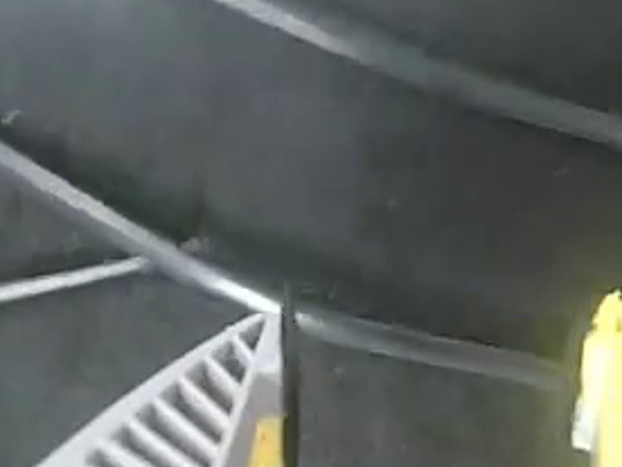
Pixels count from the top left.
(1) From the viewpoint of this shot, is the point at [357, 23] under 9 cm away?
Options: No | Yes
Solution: No
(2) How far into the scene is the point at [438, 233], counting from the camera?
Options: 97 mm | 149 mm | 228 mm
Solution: 149 mm
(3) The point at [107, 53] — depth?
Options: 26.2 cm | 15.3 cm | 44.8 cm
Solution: 15.3 cm
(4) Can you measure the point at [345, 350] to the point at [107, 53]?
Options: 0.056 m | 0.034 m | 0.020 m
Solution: 0.056 m
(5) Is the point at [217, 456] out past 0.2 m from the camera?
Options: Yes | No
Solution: No
